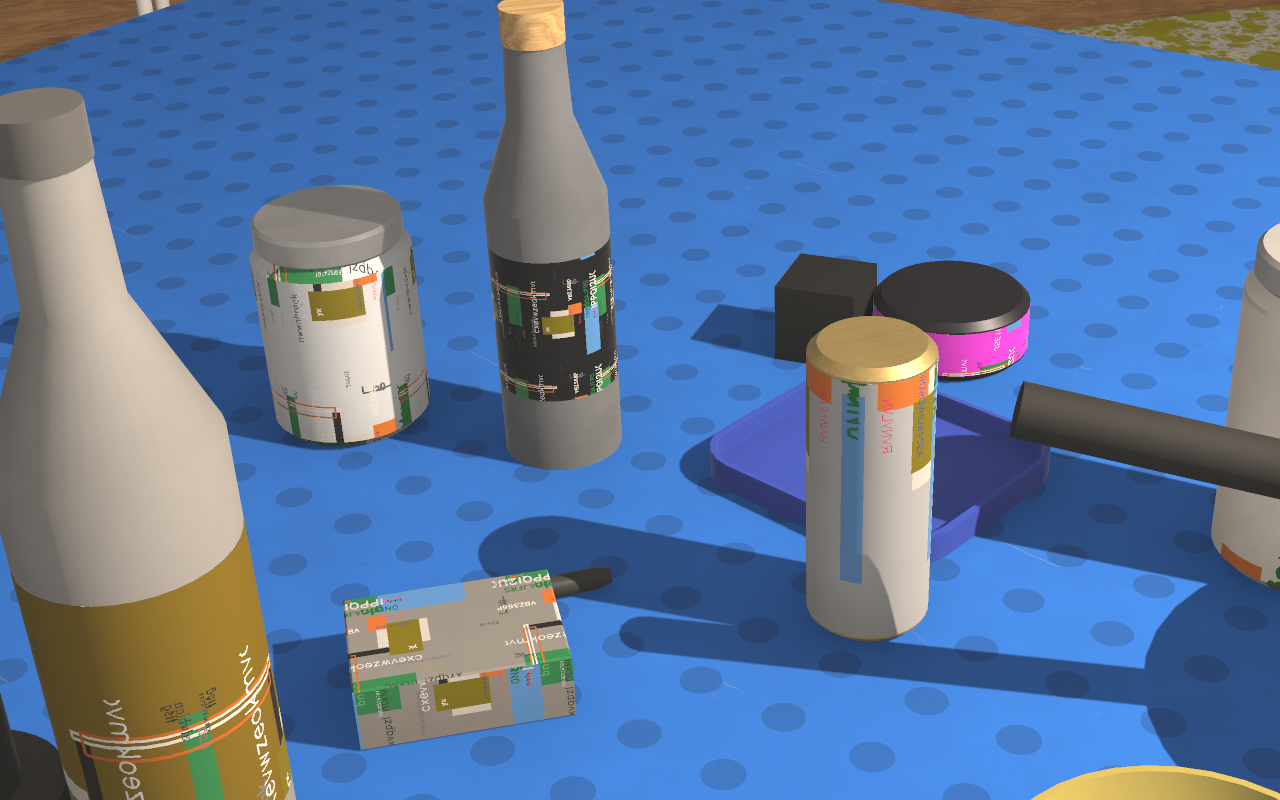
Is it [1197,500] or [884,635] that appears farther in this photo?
[1197,500]

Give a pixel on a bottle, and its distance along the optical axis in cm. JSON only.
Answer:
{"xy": [550, 257], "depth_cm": 84.4}

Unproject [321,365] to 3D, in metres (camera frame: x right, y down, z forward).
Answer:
(-0.161, -0.017, 0.902)

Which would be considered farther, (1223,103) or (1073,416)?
(1223,103)

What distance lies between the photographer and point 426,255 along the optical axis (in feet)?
3.720

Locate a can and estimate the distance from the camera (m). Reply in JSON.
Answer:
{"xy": [869, 475], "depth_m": 0.723}

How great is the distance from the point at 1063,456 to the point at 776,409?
0.146 metres

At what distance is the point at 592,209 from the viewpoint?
84.4 centimetres

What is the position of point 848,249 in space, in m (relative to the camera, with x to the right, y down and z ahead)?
(0.130, -0.094, 1.113)

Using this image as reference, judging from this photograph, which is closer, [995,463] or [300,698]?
[300,698]

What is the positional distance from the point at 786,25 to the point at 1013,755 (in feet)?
3.011

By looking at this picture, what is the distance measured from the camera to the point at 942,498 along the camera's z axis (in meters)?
0.858

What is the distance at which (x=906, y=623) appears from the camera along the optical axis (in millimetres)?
765

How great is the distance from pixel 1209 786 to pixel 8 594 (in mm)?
534

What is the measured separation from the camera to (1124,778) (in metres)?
0.633

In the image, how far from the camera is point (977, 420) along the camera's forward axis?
2.984 feet

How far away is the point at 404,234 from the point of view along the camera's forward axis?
0.919m

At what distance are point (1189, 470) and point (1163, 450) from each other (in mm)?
13

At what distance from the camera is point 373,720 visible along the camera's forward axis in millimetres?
716
